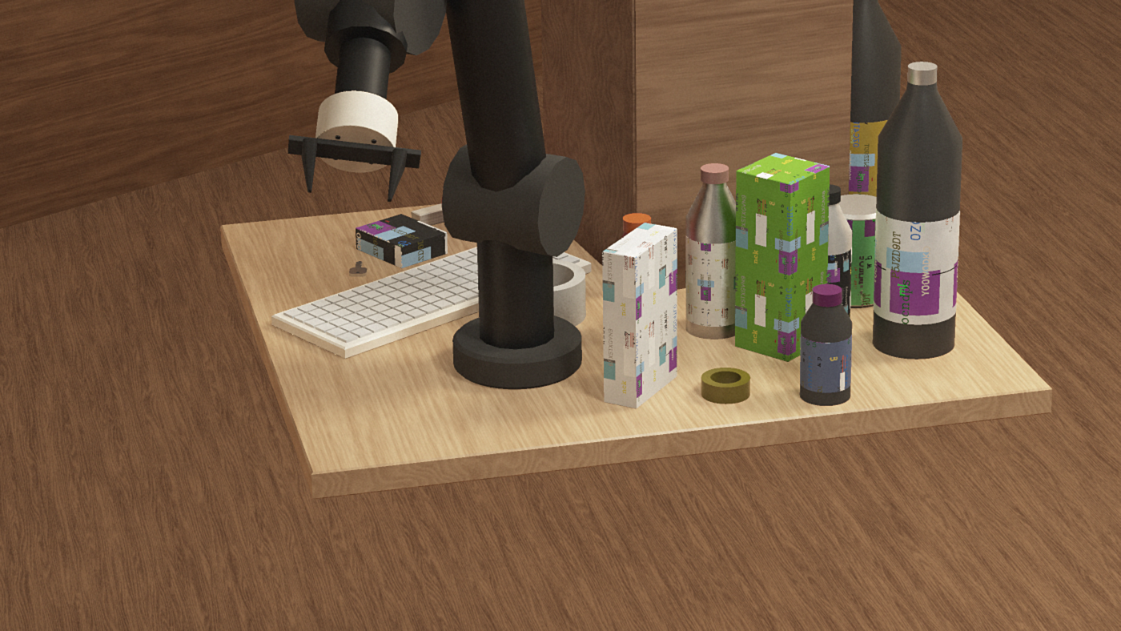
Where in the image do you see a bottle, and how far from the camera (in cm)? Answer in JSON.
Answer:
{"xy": [825, 349], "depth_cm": 295.5}

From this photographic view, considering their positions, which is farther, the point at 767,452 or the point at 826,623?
the point at 767,452

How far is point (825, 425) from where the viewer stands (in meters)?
2.97

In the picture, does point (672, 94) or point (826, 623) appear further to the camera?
point (826, 623)

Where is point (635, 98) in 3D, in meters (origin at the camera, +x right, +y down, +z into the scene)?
(0.082, -0.237, 3.177)

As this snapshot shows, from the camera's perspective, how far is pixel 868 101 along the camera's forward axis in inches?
130.57

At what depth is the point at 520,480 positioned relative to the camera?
4.50 meters

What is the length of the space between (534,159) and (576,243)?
1.529ft

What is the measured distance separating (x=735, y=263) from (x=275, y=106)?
2.92 m

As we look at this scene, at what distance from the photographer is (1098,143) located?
5.90 m

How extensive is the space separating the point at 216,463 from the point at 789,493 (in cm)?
90.1

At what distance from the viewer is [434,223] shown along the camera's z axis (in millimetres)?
3481

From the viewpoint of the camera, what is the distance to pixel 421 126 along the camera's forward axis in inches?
238.92

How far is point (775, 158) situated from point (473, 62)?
1.238 feet

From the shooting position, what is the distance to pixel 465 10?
2.86 meters

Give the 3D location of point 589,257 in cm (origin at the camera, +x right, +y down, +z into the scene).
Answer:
(3.4, -6.7, 337.6)

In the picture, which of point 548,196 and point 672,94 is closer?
point 548,196

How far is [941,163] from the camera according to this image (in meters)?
3.01
